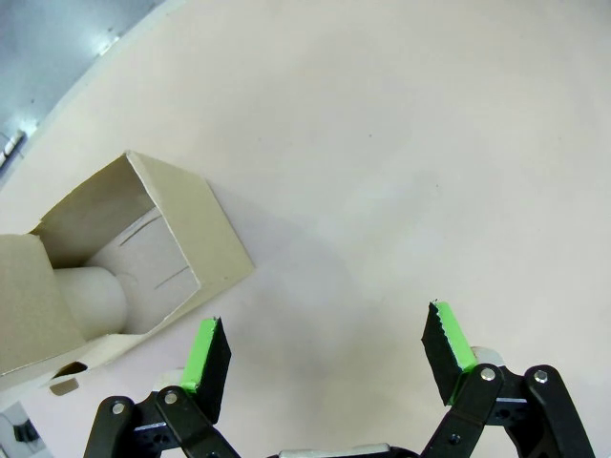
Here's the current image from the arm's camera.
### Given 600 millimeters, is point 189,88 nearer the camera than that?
Yes

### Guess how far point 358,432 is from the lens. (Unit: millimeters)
It's about 229 millimeters away.

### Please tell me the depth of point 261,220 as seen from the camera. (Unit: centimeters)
It's roughly 24.7 centimeters from the lens.

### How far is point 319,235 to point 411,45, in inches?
Around 6.6 inches, point to point.

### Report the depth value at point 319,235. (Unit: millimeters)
Point 319,235 sits about 240 millimeters away.

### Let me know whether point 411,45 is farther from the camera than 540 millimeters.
No

